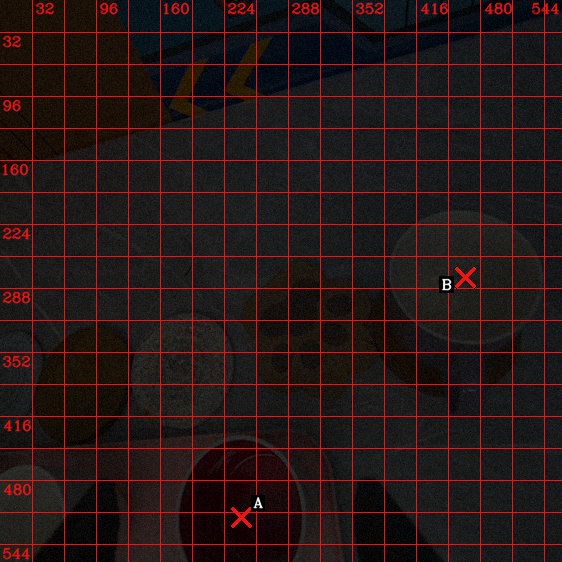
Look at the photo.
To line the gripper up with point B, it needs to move 182 millimetres to the right.
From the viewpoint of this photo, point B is 309 millimetres away.
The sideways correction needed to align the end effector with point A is 2 millimetres to the right.
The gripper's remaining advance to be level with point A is 130 millimetres.
